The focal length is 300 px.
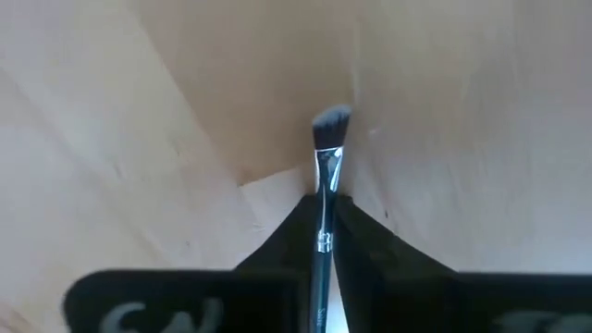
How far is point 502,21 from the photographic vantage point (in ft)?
0.265

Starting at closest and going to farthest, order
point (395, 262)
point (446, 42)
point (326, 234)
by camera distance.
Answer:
point (395, 262), point (446, 42), point (326, 234)

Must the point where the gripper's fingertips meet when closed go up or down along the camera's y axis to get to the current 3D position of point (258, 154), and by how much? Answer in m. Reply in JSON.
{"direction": "up", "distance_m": 0.023}

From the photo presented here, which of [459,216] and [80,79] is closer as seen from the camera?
[80,79]

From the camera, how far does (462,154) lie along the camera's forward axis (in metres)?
0.101

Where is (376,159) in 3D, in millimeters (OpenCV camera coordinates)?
(28, -3, 102)

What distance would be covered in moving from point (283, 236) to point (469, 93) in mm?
70

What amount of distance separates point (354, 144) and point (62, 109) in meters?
0.095

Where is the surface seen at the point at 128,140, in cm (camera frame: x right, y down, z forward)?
(-5.5, -0.9, 10.0)

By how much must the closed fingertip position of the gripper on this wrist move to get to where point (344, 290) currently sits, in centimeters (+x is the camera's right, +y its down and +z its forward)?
(0.4, 1.7, -2.1)

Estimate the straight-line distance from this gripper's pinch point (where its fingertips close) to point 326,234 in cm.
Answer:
0.7

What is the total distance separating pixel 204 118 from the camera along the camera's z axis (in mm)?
96

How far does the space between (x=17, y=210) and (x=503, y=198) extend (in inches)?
7.28

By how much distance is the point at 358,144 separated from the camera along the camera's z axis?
0.100 m

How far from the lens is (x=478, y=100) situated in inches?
3.61

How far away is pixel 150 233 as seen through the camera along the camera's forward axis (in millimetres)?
121

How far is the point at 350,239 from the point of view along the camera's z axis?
0.078m

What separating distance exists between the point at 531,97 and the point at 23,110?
0.159m

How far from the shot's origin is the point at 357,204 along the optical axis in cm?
11.2

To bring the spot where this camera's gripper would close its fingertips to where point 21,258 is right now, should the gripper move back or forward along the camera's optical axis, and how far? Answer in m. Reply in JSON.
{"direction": "forward", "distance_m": 0.021}

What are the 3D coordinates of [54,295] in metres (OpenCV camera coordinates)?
(-0.114, 0.061, 0.143)

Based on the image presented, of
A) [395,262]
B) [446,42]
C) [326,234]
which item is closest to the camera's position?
[395,262]

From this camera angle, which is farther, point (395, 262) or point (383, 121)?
point (383, 121)

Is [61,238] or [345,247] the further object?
[61,238]

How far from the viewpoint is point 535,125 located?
95 millimetres

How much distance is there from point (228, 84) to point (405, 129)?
0.189ft
